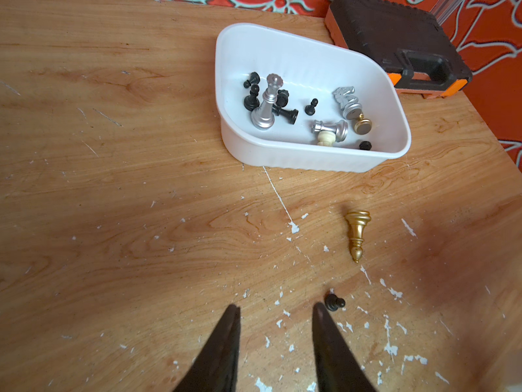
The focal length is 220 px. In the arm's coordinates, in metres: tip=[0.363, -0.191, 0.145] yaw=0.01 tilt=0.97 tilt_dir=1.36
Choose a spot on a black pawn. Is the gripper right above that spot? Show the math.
Black pawn: pixel (335, 302)
Where the gripper would land: (232, 310)
Offset right in the image ≈ 0.102 m
Offset up in the image ≈ 0.007 m
Image right, in the arm's axes = (cos(yaw), sin(yaw)) = (cos(0.01), sin(0.01)) = (1.000, 0.010)
Image up, in the arm's axes = (-sin(yaw), cos(yaw)) = (-0.010, 1.000)
Move = offset right × image right + offset up × image up = 0.102 × (1.000, 0.010) + 0.007 × (-0.010, 1.000) = (0.102, 0.008) m
New position = tip + move = (0.363, -0.191) + (0.102, 0.008) = (0.465, -0.183) m
Distance to move = √(0.102² + 0.008²) = 0.102 m
Lined up (within 0.02 m)? 0.102 ≥ 0.02, so no
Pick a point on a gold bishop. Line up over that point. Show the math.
Gold bishop: pixel (358, 234)
Where the gripper would land: (232, 310)
Offset right in the image ≈ 0.140 m
Offset up in the image ≈ 0.076 m
Image right, in the arm's axes = (cos(yaw), sin(yaw)) = (cos(0.01), sin(0.01)) = (1.000, 0.010)
Image up, in the arm's axes = (-sin(yaw), cos(yaw)) = (-0.010, 1.000)
Move = offset right × image right + offset up × image up = 0.140 × (1.000, 0.010) + 0.076 × (-0.010, 1.000) = (0.139, 0.077) m
New position = tip + move = (0.363, -0.191) + (0.139, 0.077) = (0.502, -0.114) m
Distance to move = √(0.139² + 0.077²) = 0.159 m
Lined up before the move (within 0.02 m)? 0.159 ≥ 0.02, so no
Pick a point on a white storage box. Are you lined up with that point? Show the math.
White storage box: pixel (313, 159)
Where the gripper would land: (232, 310)
Offset right in the image ≈ 0.073 m
Offset up in the image ≈ 0.143 m
Image right, in the arm's axes = (cos(yaw), sin(yaw)) = (cos(0.01), sin(0.01)) = (1.000, 0.010)
Image up, in the arm's axes = (-sin(yaw), cos(yaw)) = (-0.010, 1.000)
Move = offset right × image right + offset up × image up = 0.073 × (1.000, 0.010) + 0.143 × (-0.010, 1.000) = (0.072, 0.144) m
New position = tip + move = (0.363, -0.191) + (0.072, 0.144) = (0.435, -0.047) m
Distance to move = √(0.072² + 0.144²) = 0.161 m
Lined up (within 0.02 m)? 0.161 ≥ 0.02, so no
